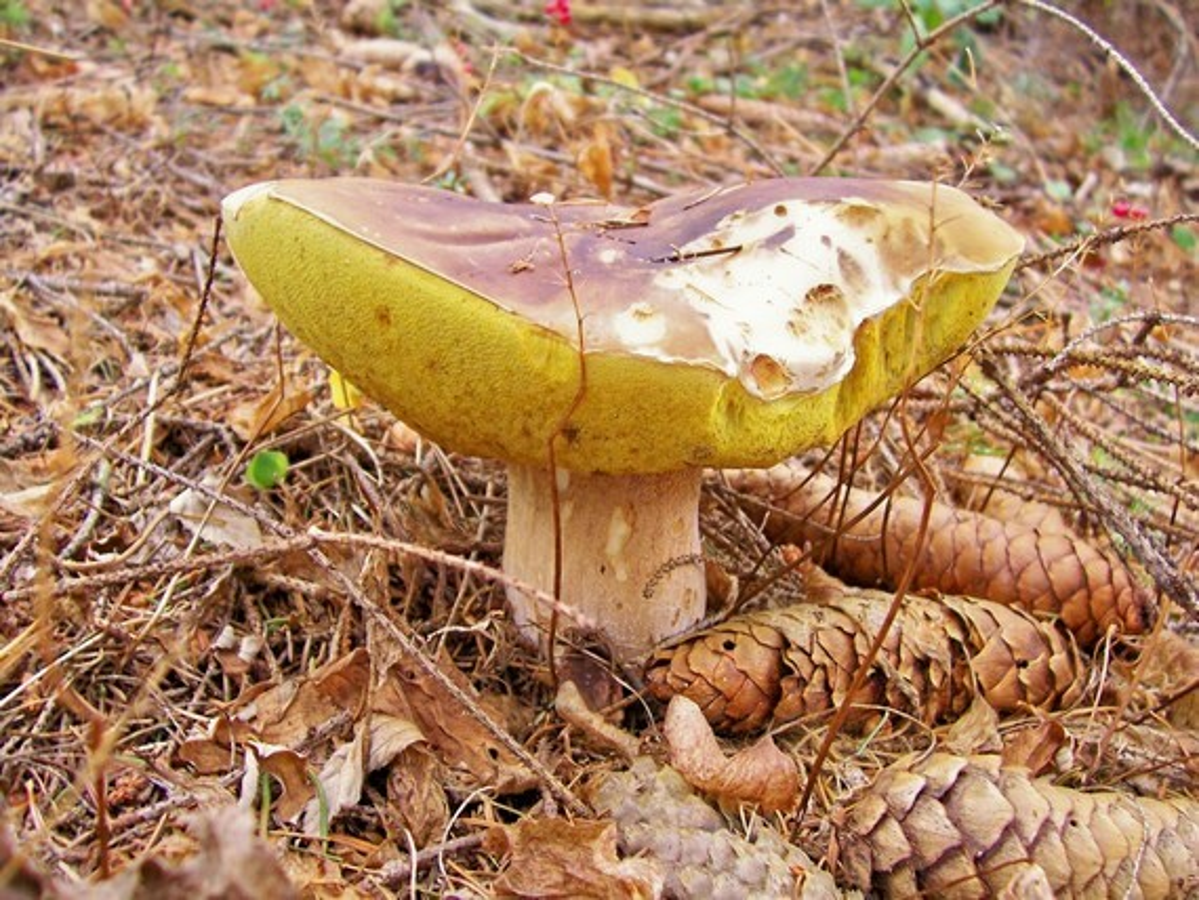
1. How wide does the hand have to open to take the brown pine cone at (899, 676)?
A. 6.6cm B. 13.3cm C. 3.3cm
C
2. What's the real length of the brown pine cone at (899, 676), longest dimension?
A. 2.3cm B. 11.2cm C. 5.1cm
B
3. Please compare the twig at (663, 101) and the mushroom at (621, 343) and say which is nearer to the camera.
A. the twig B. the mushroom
B
